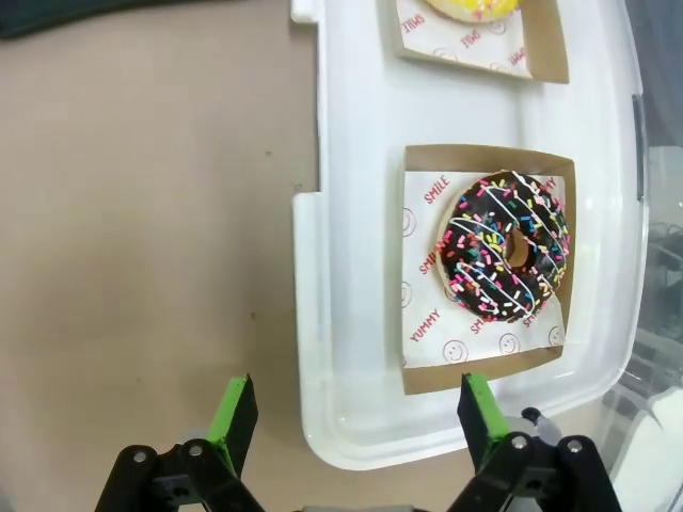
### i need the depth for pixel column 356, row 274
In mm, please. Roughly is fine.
roughly 232 millimetres

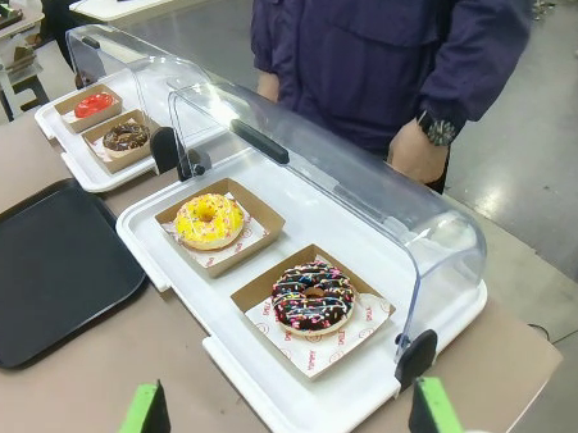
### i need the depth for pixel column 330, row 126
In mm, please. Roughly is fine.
roughly 824 millimetres

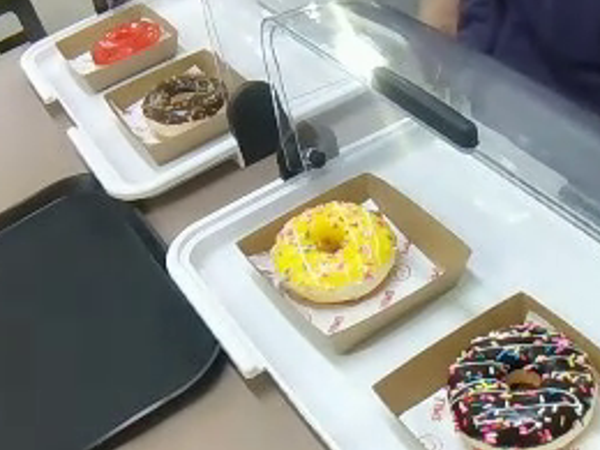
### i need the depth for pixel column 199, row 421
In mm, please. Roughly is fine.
roughly 577 millimetres

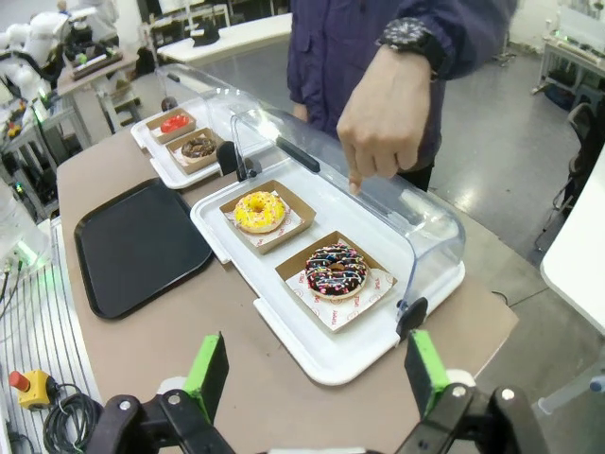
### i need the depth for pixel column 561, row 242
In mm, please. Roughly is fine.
roughly 514 millimetres

